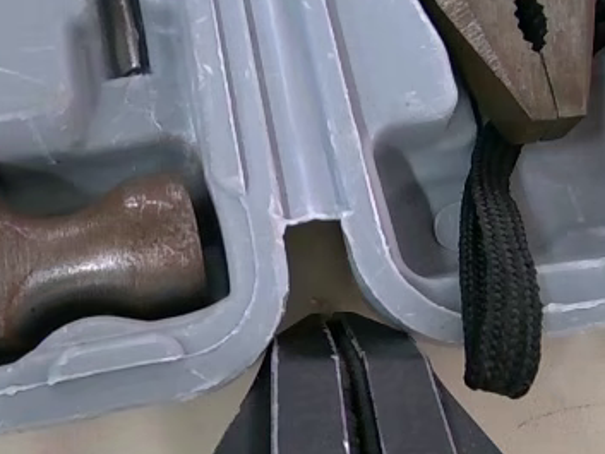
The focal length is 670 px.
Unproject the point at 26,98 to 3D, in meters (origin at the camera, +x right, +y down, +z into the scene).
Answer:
(-0.038, -0.017, 0.091)

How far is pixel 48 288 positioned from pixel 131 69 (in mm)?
34

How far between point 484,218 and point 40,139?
0.201ft

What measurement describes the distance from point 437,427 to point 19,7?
0.261 feet

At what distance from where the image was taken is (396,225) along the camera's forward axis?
0.10 meters

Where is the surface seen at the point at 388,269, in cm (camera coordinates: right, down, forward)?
(1.0, 0.5, 8.0)

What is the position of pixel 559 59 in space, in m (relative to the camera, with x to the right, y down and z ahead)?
(0.036, -0.023, 0.098)

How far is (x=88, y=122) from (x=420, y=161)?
4.6 cm

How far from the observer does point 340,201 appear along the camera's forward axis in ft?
0.27

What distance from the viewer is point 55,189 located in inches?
3.76

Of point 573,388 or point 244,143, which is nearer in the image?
point 244,143

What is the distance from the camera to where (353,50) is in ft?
0.30

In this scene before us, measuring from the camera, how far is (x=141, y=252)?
8.0cm

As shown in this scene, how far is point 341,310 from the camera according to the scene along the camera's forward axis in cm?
9.0

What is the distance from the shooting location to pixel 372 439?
68mm

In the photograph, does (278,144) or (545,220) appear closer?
(278,144)

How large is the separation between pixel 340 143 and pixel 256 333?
0.088ft

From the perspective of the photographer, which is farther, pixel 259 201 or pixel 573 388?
pixel 573 388

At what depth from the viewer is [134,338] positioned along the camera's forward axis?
0.245 feet

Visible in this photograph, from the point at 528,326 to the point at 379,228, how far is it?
0.070ft

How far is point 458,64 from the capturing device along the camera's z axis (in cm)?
10.1
